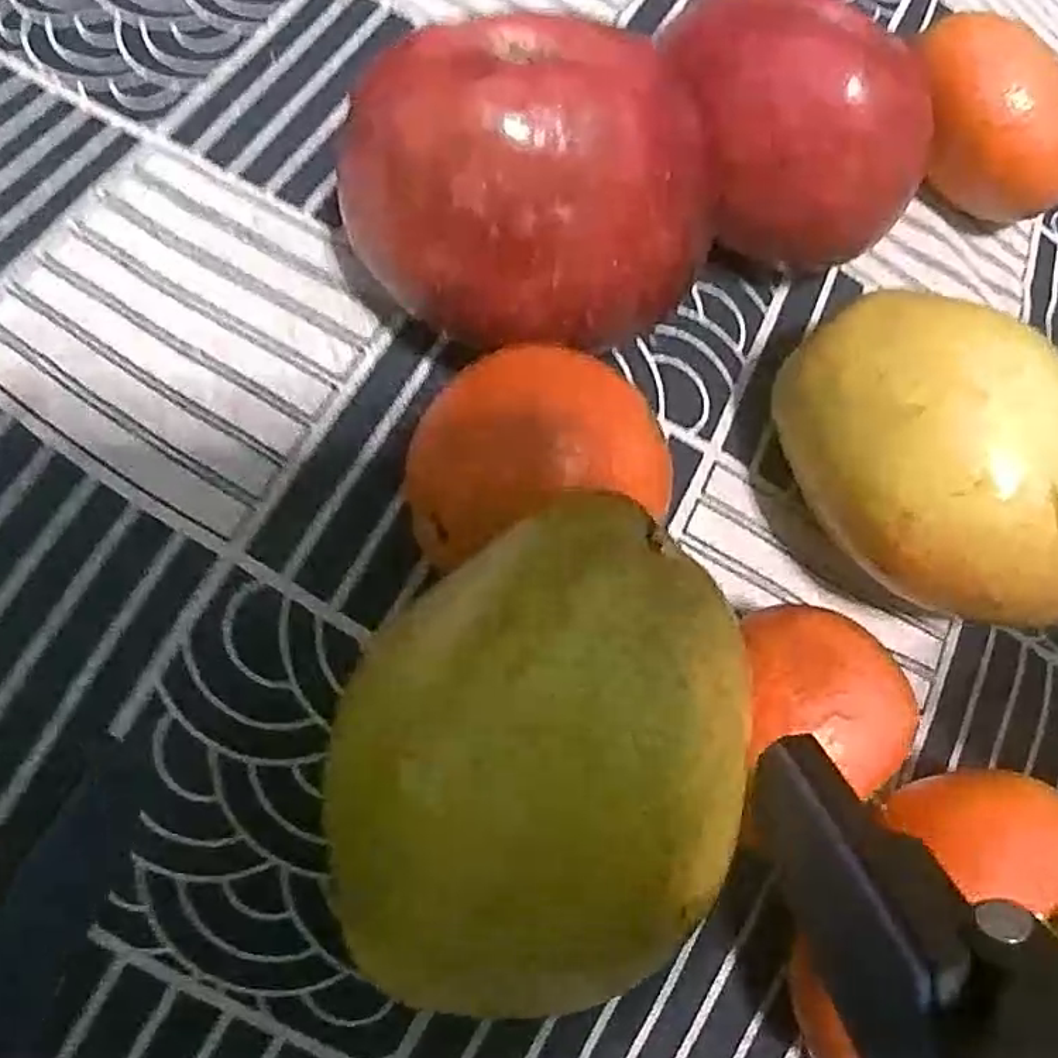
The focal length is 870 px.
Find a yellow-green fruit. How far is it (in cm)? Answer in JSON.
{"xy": [538, 738], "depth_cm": 9.3}
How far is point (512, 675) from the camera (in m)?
0.096
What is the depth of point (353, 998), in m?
0.135
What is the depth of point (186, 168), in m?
0.182
